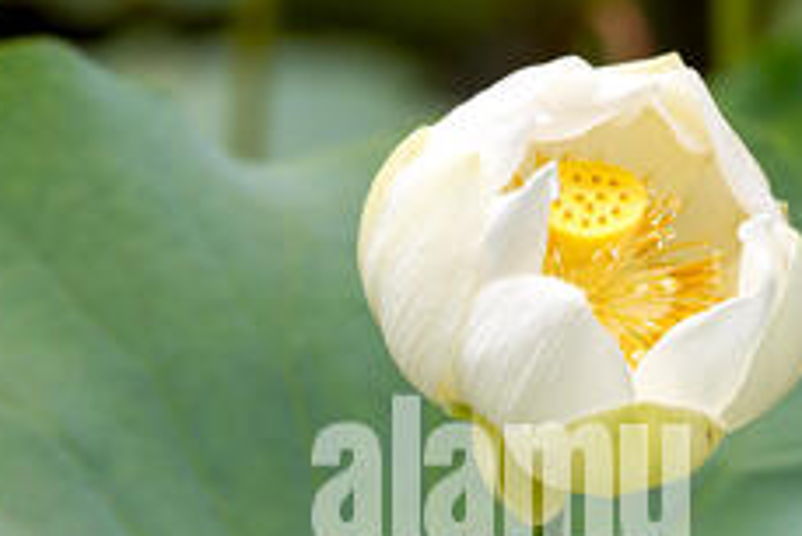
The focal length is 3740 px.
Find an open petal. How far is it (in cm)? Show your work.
Pixel: (429, 271)
Endpoints: (418, 387), (450, 162)
Size in pixels = sqrt((450 - 418)**2 + (387 - 162)**2) = 227 px
True size ~ 6.7 cm
Distance = focal length * true size / size in pixels = 3740 * 6.7 / 227 = 110.4 cm
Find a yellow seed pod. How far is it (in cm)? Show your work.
Pixel: (597, 208)
Endpoints: (555, 239), (635, 176)
Size in pixels = sqrt((635 - 555)**2 + (239 - 176)**2) = 102 px
True size ~ 3.2 cm
Distance = focal length * true size / size in pixels = 3740 * 3.2 / 102 = 117.3 cm
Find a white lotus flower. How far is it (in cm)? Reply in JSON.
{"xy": [590, 271], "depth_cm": 116.4}
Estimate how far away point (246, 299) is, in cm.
145.6
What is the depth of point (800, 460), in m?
1.453
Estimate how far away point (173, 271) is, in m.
1.435
